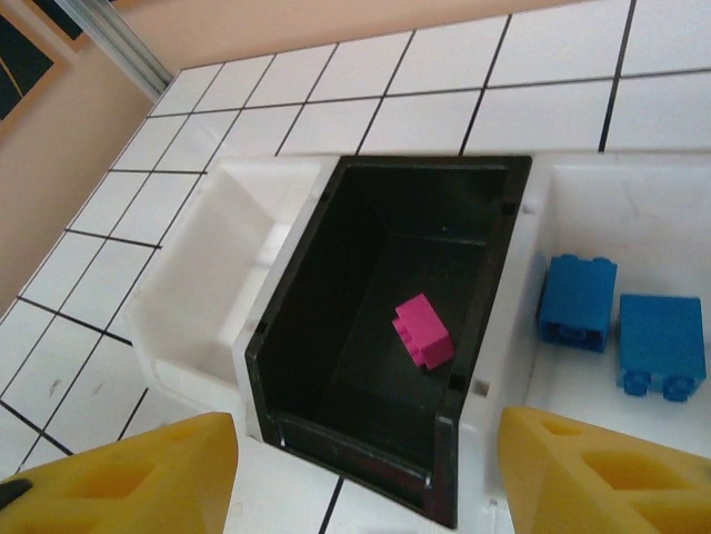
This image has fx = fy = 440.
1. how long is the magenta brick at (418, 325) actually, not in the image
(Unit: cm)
4.1 cm end to end.
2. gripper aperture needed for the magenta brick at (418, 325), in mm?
I'd say 25 mm.
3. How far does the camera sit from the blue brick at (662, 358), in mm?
I'd say 194 mm.
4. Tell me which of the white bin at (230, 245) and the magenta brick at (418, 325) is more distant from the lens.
The white bin is more distant.
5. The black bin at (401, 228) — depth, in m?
I'd estimate 0.319 m.
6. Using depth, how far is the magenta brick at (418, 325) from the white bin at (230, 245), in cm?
It comes to 18.4 cm.
